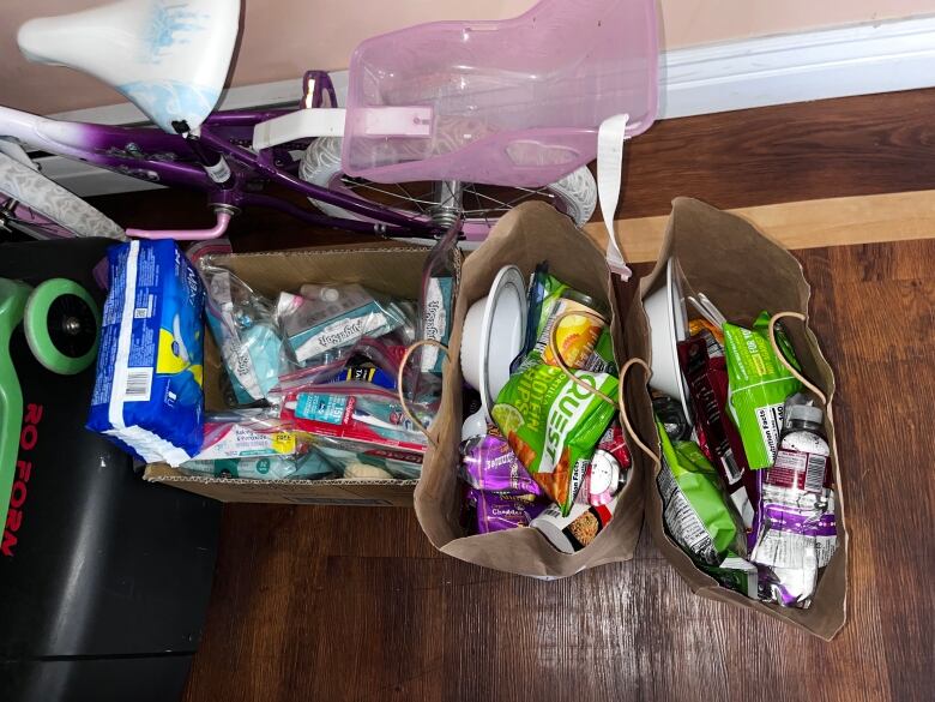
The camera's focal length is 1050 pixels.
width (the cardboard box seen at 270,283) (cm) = 25.2
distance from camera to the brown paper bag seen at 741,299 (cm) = 92.6
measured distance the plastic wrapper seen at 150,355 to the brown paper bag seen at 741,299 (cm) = 50.9
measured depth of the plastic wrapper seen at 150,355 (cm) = 87.7
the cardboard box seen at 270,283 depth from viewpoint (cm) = 103.9
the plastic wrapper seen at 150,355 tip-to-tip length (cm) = 18.5
